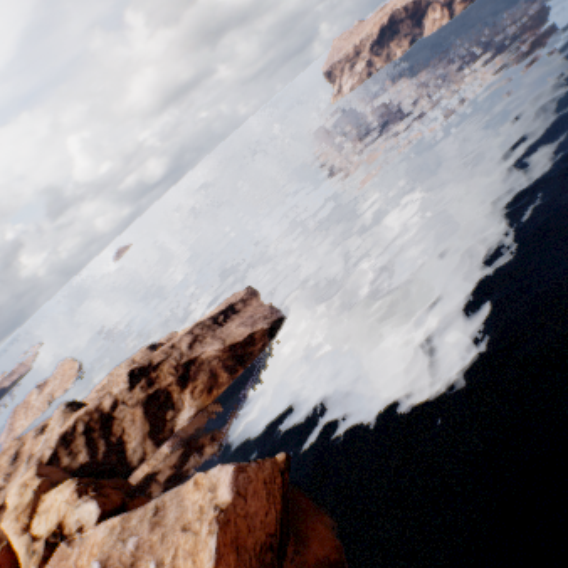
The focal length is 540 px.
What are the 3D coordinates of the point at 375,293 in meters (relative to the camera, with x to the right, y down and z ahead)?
(11.34, 1.09, 64.42)

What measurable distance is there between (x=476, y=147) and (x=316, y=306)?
32863 mm

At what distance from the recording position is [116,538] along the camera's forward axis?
1865 inches

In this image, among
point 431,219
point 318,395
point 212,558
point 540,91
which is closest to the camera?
point 212,558

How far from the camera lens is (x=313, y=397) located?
189ft

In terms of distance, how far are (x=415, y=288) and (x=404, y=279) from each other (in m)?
3.48

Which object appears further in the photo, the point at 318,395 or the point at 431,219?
the point at 431,219

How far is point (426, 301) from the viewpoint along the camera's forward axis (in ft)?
180

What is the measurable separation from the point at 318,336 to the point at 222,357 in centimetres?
1587

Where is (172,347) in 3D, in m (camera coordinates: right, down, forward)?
(-15.51, 8.91, 80.25)

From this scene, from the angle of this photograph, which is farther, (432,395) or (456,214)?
(456,214)

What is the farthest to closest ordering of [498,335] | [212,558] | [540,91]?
[540,91] → [498,335] → [212,558]

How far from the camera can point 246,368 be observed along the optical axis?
2973 inches

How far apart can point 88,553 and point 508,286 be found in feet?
144

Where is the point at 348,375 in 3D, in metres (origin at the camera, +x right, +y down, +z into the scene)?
(6.93, 9.42, 55.65)

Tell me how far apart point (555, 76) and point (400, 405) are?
57223 mm

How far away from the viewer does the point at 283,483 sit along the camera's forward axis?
4606 centimetres

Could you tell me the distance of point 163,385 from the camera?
77083mm

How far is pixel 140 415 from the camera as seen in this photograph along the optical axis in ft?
253

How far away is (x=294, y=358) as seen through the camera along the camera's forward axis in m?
67.0

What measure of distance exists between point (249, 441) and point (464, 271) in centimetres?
2962

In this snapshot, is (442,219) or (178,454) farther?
(178,454)

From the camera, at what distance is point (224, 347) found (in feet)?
250
